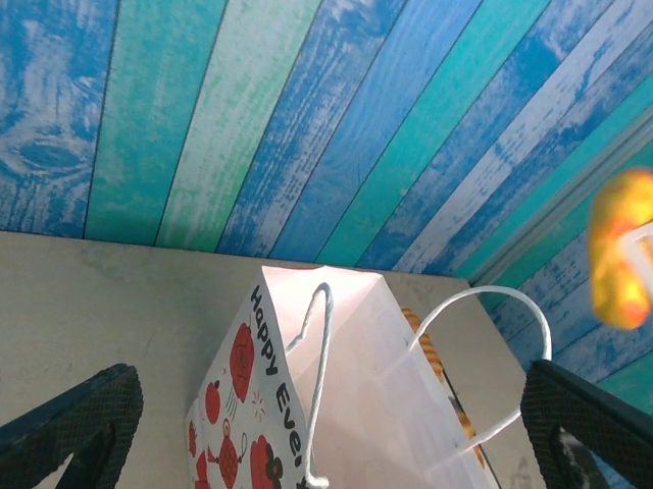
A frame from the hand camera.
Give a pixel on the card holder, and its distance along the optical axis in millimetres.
No card holder in view, so I can't say.
